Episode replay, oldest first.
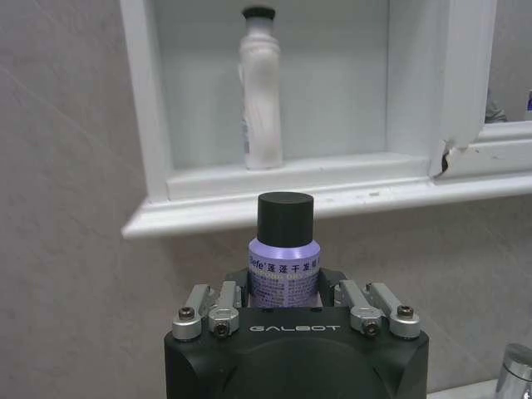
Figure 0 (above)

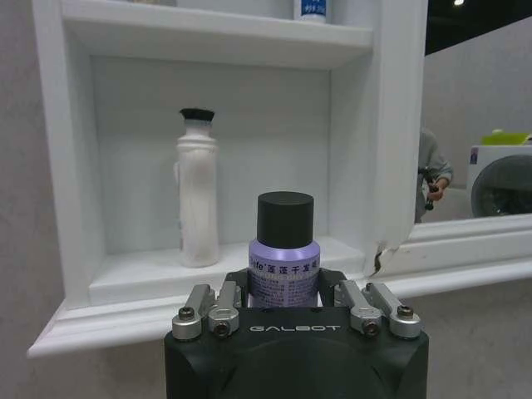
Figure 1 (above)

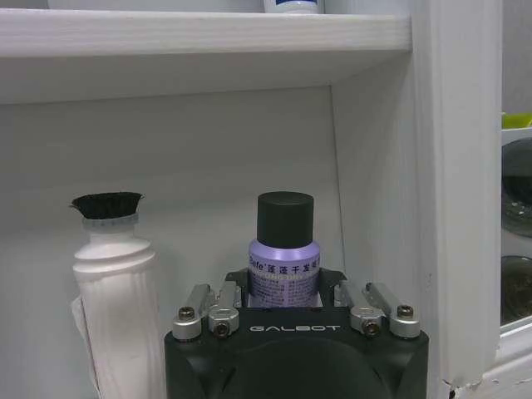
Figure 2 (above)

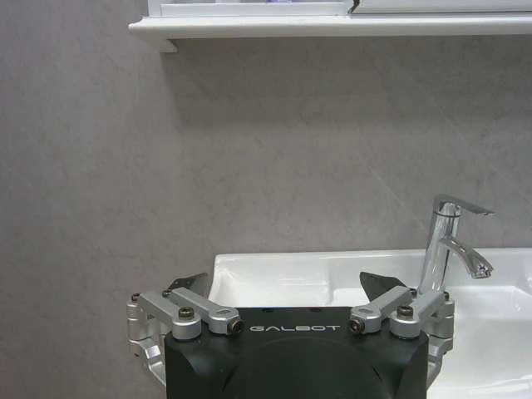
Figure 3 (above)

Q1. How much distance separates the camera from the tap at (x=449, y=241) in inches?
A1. Looking through the camera, the tap at (x=449, y=241) is about 20.3 inches away.

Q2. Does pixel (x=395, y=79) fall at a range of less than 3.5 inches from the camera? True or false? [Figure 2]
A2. false

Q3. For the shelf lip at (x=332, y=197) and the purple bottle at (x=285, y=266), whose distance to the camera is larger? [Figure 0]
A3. Given the shelf lip at (x=332, y=197) and the purple bottle at (x=285, y=266), the farther one from the lens is the shelf lip.

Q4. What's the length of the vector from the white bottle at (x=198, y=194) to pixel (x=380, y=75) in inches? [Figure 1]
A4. A string stretched from the white bottle at (x=198, y=194) to pixel (x=380, y=75) would measure 7.8 inches.

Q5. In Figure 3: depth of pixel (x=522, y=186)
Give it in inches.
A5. Pixel (x=522, y=186) is at a depth of 23.7 inches.

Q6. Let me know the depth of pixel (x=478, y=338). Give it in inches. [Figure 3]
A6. Pixel (x=478, y=338) appears at a camera distance of 20.9 inches.

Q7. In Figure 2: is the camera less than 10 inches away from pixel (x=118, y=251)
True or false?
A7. true

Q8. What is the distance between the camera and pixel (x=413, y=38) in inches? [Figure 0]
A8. The estimated depth of pixel (x=413, y=38) from the camera is 13.3 inches.

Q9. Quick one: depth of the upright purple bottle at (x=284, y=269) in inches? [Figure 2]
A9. The upright purple bottle at (x=284, y=269) appears at a camera distance of 7.0 inches.

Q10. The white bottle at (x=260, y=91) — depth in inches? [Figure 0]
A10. The white bottle at (x=260, y=91) sits 11.7 inches from the camera.

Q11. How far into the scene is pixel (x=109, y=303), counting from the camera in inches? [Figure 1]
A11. The camera is separated from pixel (x=109, y=303) by 10.7 inches.

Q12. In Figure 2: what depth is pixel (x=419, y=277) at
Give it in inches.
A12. Relative to the camera, pixel (x=419, y=277) sits at a depth of 7.5 inches.

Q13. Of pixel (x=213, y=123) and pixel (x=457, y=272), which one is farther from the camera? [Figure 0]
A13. Between pixel (x=457, y=272) and pixel (x=213, y=123), the greater distance from the camera belongs to pixel (x=457, y=272).

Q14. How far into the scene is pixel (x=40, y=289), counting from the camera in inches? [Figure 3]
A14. In camera coordinates, pixel (x=40, y=289) has a depth of 25.4 inches.

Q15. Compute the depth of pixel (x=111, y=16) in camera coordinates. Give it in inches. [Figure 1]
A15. Along the camera's viewing axis, pixel (x=111, y=16) is 9.6 inches out.

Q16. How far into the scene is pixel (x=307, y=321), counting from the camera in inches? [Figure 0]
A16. Seen from the camera, pixel (x=307, y=321) lies at a depth of 5.4 inches.

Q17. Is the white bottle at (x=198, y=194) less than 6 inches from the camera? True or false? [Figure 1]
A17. false

